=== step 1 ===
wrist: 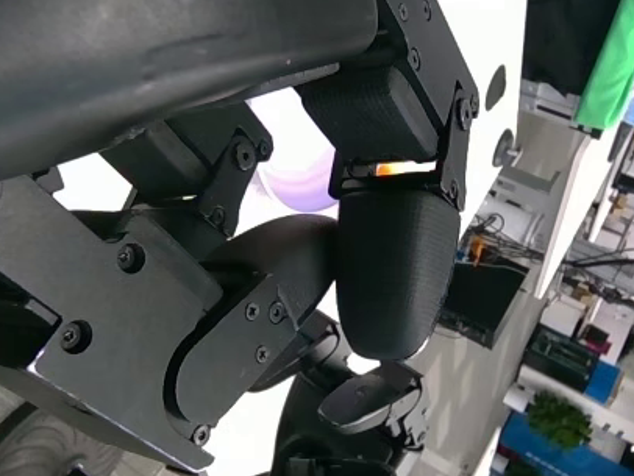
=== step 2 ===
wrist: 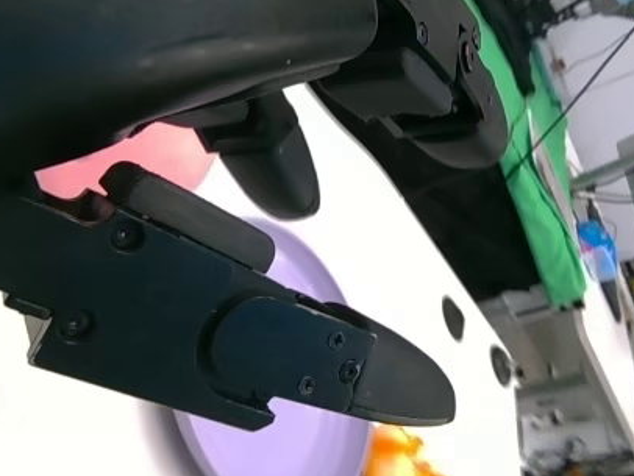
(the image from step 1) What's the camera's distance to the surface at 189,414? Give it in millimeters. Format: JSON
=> {"answer_mm": 96}
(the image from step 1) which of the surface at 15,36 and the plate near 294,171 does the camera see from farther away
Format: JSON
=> {"answer": "plate near 294,171"}
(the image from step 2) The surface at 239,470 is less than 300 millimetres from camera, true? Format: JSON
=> {"answer": false}
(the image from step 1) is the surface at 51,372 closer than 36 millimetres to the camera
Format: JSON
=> {"answer": false}
